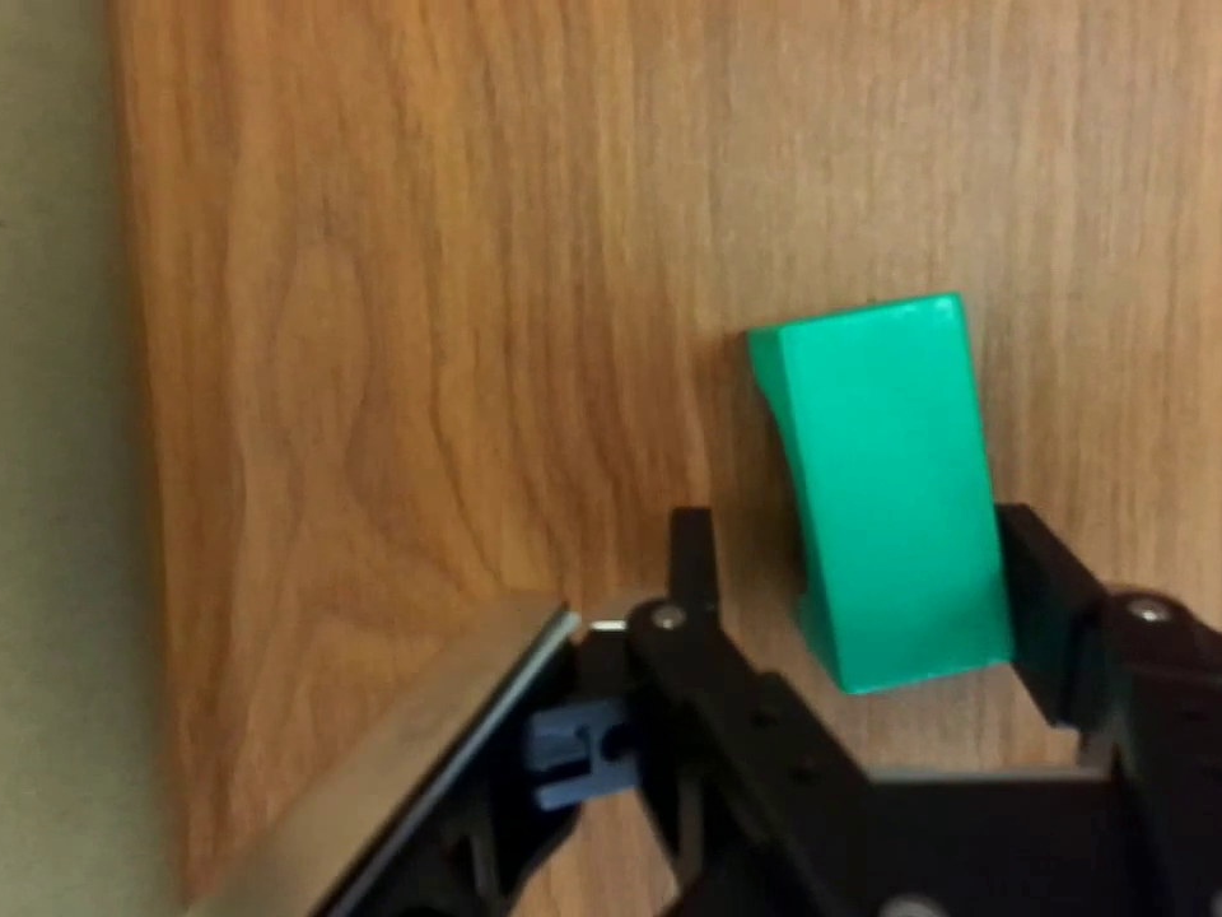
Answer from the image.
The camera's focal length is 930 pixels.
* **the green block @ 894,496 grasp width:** 3.3 centimetres
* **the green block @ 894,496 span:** 6.4 centimetres
